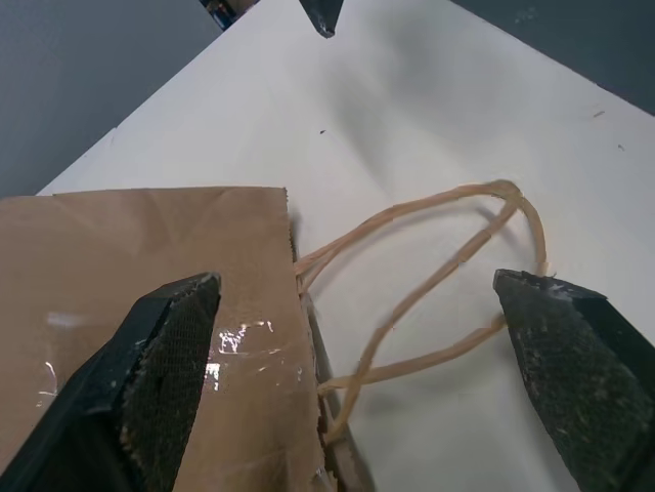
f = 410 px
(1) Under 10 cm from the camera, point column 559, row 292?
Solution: yes
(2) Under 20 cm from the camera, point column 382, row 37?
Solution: no
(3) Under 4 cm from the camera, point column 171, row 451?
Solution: no
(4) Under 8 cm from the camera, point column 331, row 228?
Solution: no
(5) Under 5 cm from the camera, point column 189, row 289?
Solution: no
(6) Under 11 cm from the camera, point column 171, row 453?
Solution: yes
